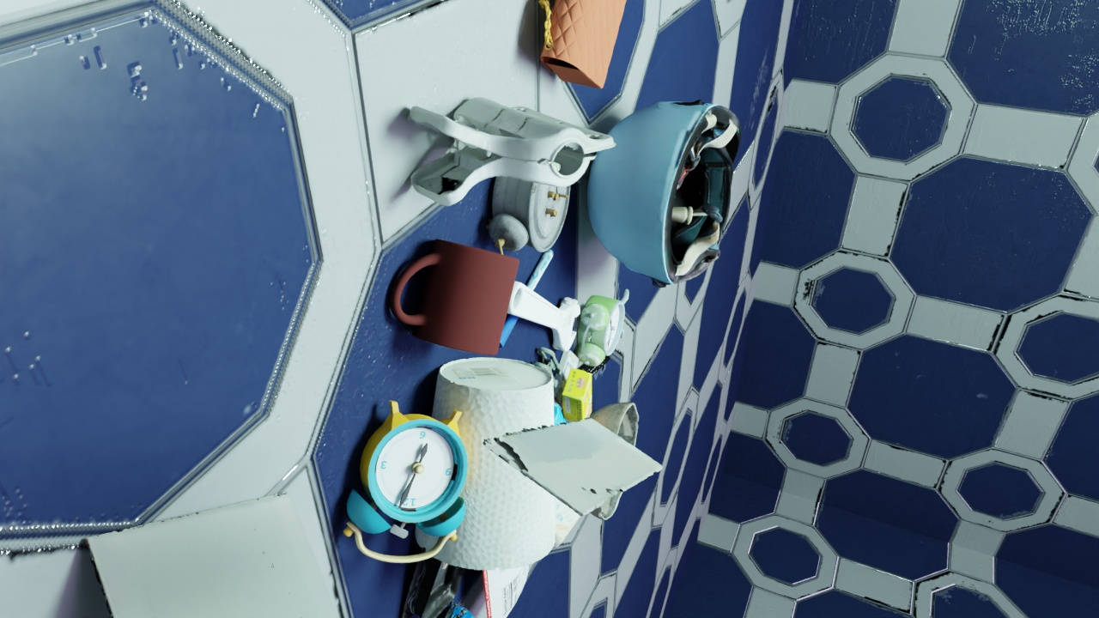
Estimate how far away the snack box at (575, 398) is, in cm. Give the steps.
Edge pixels: (575, 368), (575, 421)
True size ≈ 7.2 cm
Apparent size = 421 - 368 = 53 px
Focal length ≈ 790 px
Distance = focal length × true size / apparent size = 790 × 7.2 / 53 = 107.3 cm
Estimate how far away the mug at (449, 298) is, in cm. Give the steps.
Edge pixels: (393, 285), (507, 313)
True size ≈ 9.6 cm
Apparent size = √((507 - 393)² + (313 - 285)²) = 117 px
Distance = focal length × true size / apparent size = 790 × 9.6 / 117 = 64.8 cm
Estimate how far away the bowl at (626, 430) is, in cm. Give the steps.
Edge pixels: (605, 405), (609, 518)
True size ≈ 16.8 cm
Apparent size = √((609 - 605)² + (518 - 405)²) = 113 px
Distance = focal length × true size / apparent size = 790 × 16.8 / 113 = 117.5 cm
